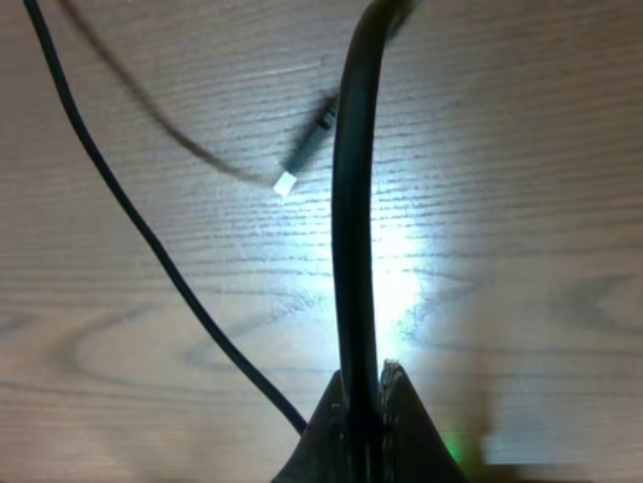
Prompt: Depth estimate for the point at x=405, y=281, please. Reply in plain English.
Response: Approximately 0.248 m.

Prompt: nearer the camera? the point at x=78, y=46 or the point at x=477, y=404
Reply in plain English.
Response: Pretty sure it's the point at x=78, y=46.

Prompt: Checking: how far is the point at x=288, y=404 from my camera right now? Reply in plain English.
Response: About 0.320 m from the camera.

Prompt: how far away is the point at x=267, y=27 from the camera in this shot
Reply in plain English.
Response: That's 0.192 m.

